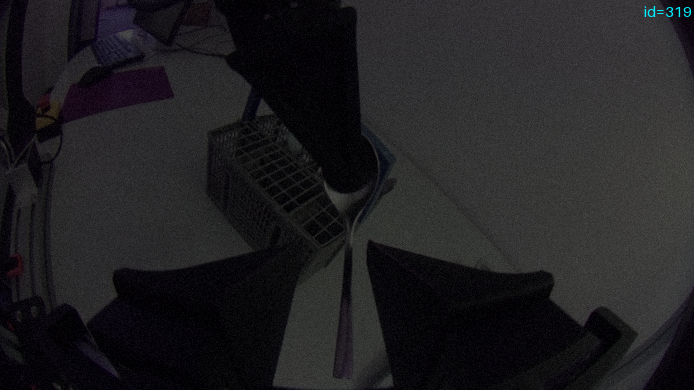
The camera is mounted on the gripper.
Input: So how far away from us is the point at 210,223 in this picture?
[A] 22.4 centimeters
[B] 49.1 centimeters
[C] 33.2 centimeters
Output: C
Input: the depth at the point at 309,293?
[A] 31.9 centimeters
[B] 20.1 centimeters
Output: A
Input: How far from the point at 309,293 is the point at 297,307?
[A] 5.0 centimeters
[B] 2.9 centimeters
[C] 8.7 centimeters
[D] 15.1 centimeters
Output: B
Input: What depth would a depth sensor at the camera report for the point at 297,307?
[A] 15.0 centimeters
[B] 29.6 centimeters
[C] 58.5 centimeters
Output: B
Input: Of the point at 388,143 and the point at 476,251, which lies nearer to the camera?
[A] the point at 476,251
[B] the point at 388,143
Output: A
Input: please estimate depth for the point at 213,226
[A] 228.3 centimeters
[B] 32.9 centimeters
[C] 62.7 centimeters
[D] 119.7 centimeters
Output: B
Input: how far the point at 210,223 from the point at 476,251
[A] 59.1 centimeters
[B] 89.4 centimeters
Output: A
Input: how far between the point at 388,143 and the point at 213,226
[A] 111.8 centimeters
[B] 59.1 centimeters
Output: B
